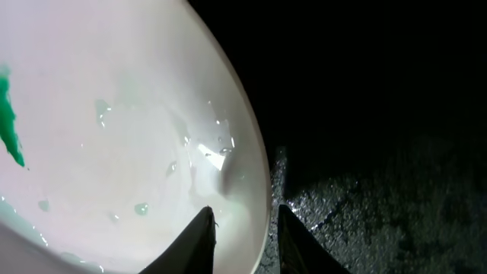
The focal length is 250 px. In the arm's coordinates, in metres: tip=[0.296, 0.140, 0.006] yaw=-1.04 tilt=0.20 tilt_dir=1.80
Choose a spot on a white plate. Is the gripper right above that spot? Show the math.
White plate: pixel (115, 114)
Going straight down, the gripper lands at: (246, 207)
Error right in the image ≈ -0.058 m
Error up in the image ≈ 0.038 m
Image right, in the arm's axes = (cos(yaw), sin(yaw)) = (cos(-1.04), sin(-1.04)) = (0.506, -0.862)
Image up, in the arm's axes = (-sin(yaw), cos(yaw)) = (0.862, 0.506)
Move = error right × image right + error up × image up = -0.058 × (0.506, -0.862) + 0.038 × (0.862, 0.506) = (0.003, 0.069) m
Goal = tip + move = (0.296, 0.140) + (0.003, 0.069) = (0.299, 0.209) m
Distance to move = √(0.003² + 0.069²) = 0.069 m
Lined up (within 0.02 m)? 0.069 ≥ 0.02, so no
